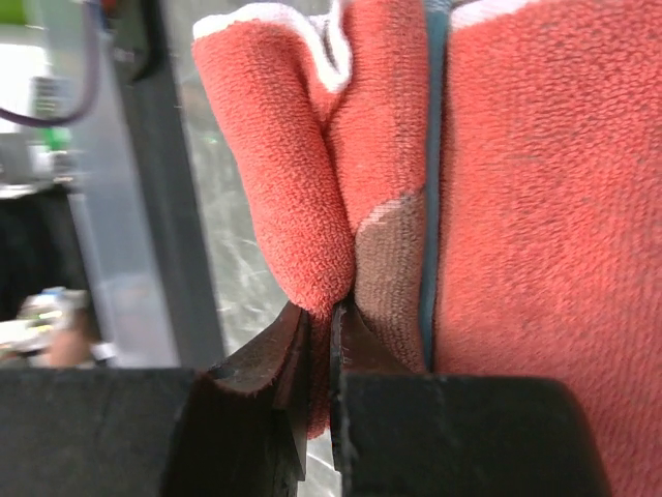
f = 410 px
Query: The orange towel at (517, 207) from pixel (585, 372), distance? Use cm.
Result: Somewhere around 4.0cm.
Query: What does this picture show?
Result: A dark two-fingered gripper is pinching a fold of red terry cloth with white edging and a brown patch, above a grey surface with a blurry background to the left.
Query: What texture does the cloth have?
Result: Looped and fuzzy, like terry cloth
Query: Pixel (357, 239) or the orange towel at (517, 207): which one is nearer the camera?
Result: It's the orange towel at (517, 207).
Query: Ranking pixel (68, 213) and pixel (585, 372) by distance from the camera, which comes out farther?
Result: Pixel (68, 213) is more distant.
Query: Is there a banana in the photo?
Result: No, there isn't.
Query: Find the distance between pixel (340, 329) and the camera. Use cm.
Result: About 10.2cm from the camera.
